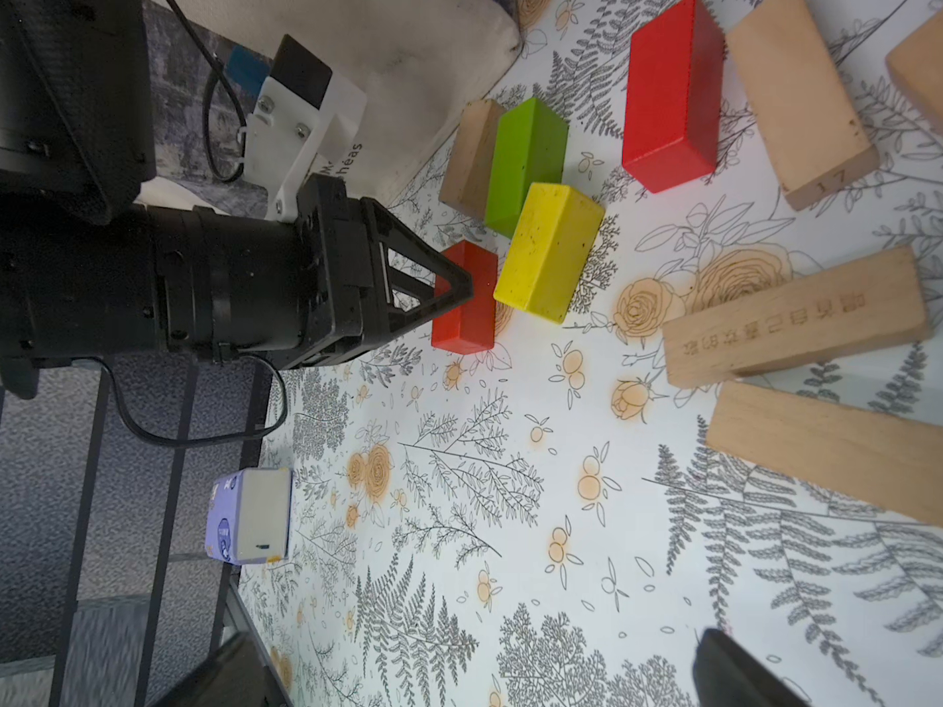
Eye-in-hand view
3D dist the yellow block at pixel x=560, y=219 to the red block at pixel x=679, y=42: 75 mm.
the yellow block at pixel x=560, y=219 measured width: 40 mm.
